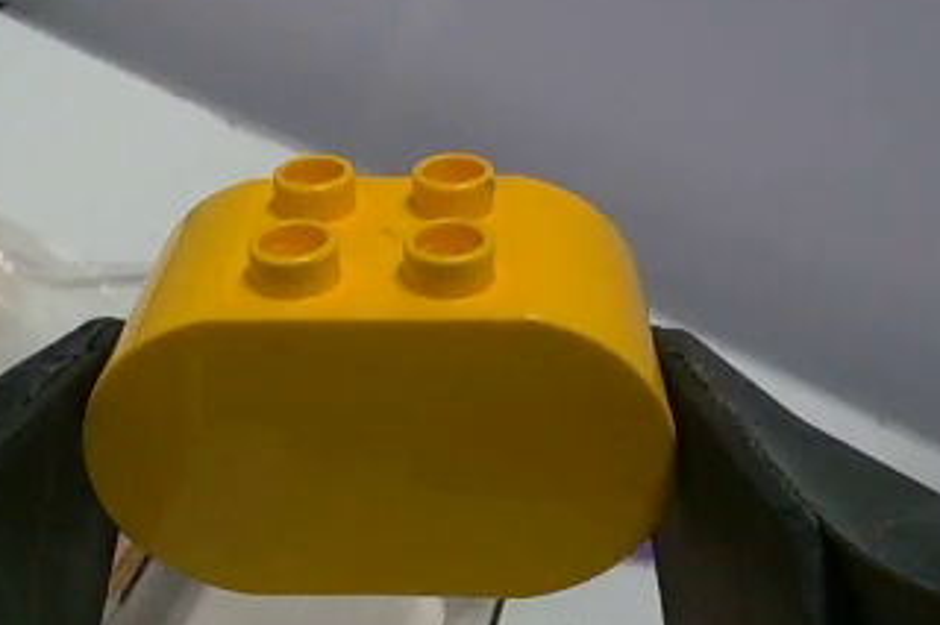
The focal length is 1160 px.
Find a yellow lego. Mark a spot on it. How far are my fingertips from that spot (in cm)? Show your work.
Where the fingertips would meet: at (385, 355), depth ≈ 14.9 cm
Yellow lego: at (380, 382), depth ≈ 11.4 cm
Ahead = object depth − fingertip depth = 11.4 − 14.9 = -3.5 cm
Right of the fingertips ≈ 0.1 cm
Down from the fingertips ≈ -0.1 cm
Straight-line distance = √(ahead² + right² + down²) = √((-3.5)² + 0.1² + (-0.1)²) = 3.5 cm
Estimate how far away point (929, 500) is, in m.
0.089
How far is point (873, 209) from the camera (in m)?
0.501
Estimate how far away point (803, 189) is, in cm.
50.5
